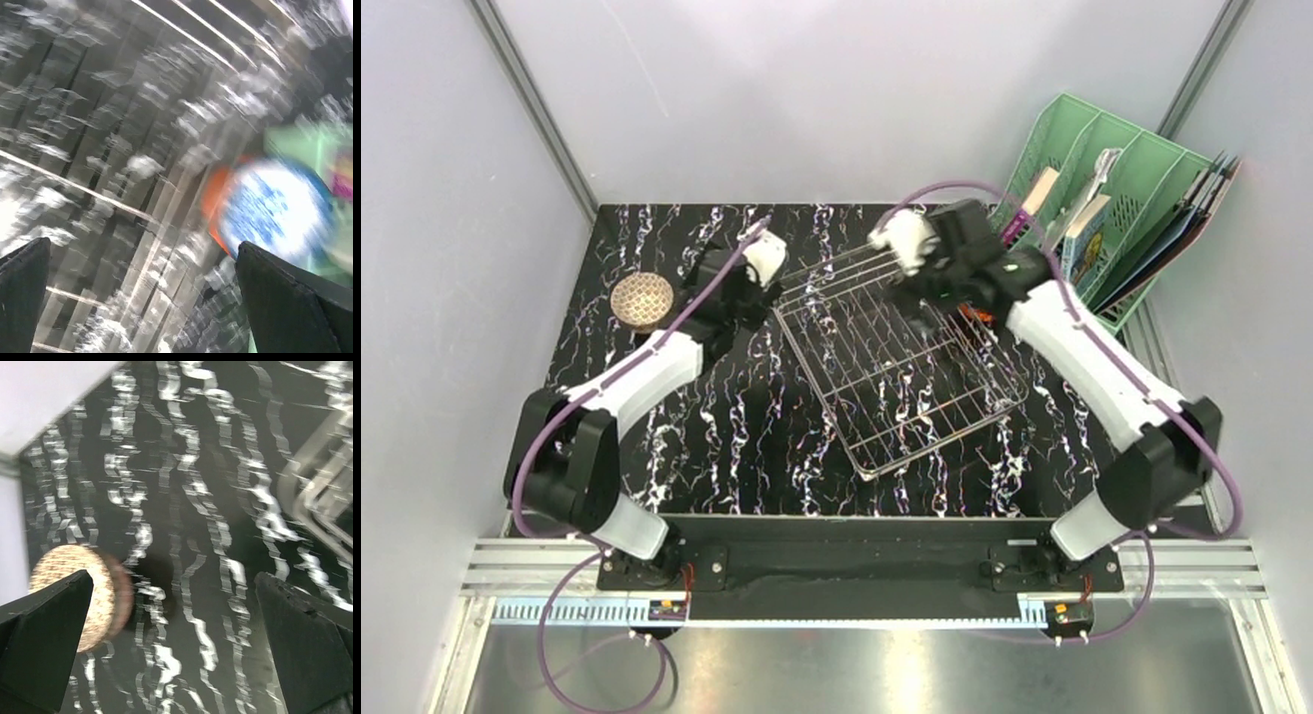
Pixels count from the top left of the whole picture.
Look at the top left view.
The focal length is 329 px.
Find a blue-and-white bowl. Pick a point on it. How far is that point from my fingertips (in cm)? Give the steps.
Where the fingertips would meet: at (140, 247), depth: about 14.9 cm
Blue-and-white bowl: at (274, 209), depth: about 37.2 cm
Ahead = object depth - fingertip depth = 37.2 - 14.9 = 22.3 cm
Right of the fingertips: about 15.1 cm
Down from the fingertips: about -1.3 cm
Total distance = sqrt(ahead^2 + right^2 + down^2) = sqrt(22.3^2 + 15.1^2 + (-1.3)^2) = 27.0 cm
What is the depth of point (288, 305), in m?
0.095
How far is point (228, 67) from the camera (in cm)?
39.2
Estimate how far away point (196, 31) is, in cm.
37.3
